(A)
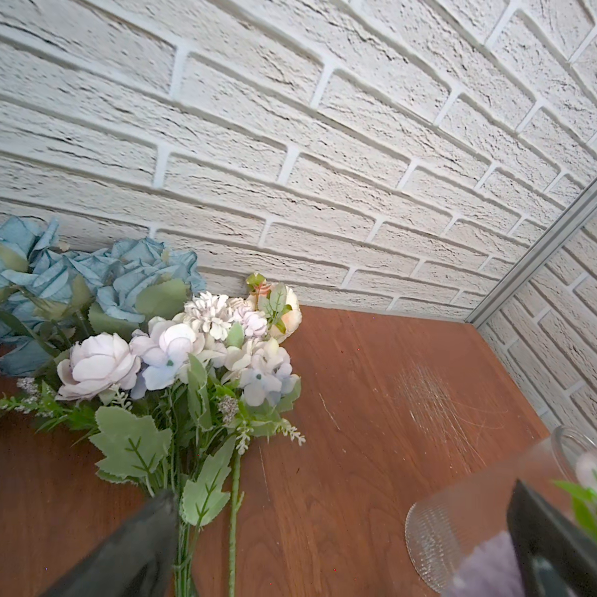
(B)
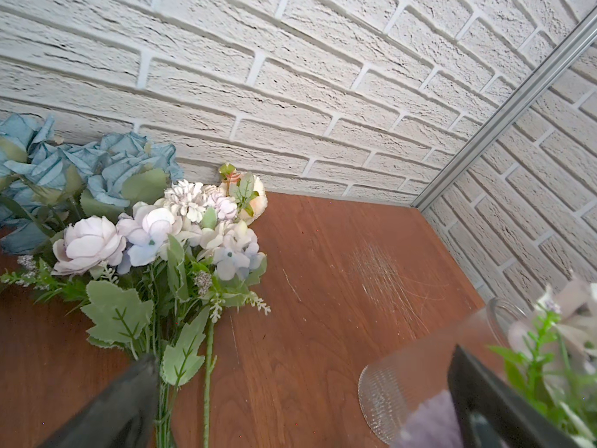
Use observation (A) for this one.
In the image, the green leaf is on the left.
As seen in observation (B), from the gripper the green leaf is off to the left.
